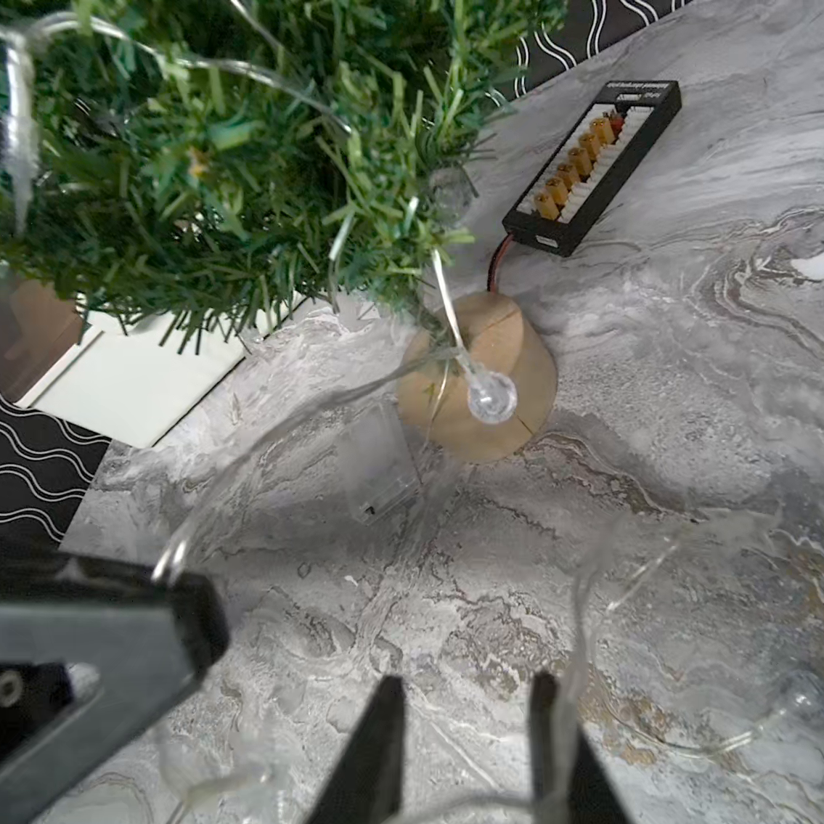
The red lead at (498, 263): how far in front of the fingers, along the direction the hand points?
35.7 centimeters
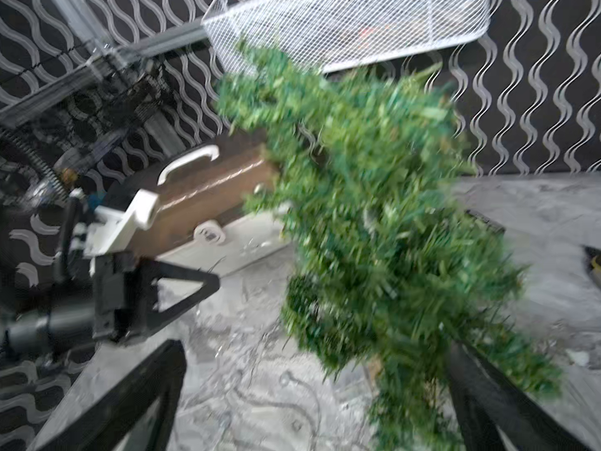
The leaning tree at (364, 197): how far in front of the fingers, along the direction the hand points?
9.0 centimeters
